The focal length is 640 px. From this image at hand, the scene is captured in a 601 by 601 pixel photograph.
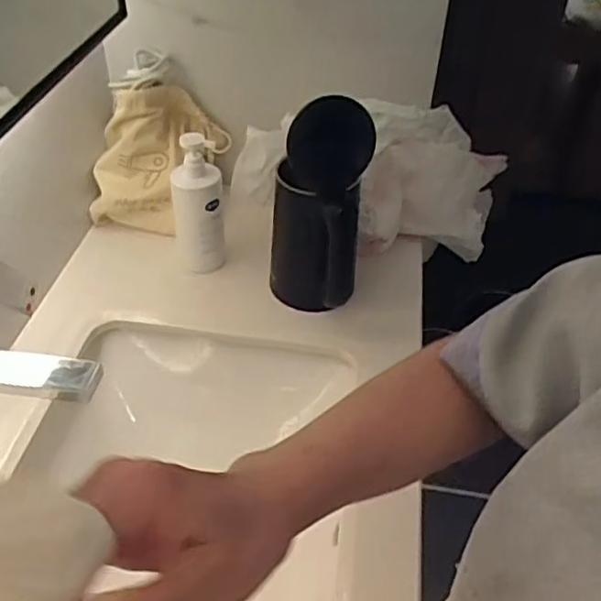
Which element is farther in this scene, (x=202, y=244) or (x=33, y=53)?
(x=33, y=53)

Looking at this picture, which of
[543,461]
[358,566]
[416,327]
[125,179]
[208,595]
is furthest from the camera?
[125,179]

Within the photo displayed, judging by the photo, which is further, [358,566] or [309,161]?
[309,161]

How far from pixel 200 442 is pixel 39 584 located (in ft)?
1.830

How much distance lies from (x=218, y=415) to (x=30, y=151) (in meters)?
0.429

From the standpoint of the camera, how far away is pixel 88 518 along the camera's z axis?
22.3 centimetres

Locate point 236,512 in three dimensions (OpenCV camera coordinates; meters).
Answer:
(-0.026, 0.088, 0.265)

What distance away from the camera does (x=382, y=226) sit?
0.926 metres

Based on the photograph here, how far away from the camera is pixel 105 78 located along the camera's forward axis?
35.44 inches

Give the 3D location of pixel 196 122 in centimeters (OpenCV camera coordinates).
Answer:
(-16.3, -27.9, 100.5)

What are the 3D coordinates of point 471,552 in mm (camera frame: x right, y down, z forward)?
(88, 130, 329)

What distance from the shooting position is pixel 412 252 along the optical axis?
3.026 feet

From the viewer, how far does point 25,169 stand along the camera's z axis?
843 mm

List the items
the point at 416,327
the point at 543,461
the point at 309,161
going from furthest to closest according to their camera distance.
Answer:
the point at 416,327 > the point at 309,161 > the point at 543,461

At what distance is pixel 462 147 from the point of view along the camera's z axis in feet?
3.243

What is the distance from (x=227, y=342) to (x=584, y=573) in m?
0.616

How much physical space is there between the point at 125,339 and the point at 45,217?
22.3 centimetres

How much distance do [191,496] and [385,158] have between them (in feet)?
2.252

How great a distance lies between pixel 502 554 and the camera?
0.302 metres

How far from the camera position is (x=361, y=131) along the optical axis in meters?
0.731

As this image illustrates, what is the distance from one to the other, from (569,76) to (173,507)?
7.537ft

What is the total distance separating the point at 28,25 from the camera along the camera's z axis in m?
0.979

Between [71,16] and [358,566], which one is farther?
[71,16]
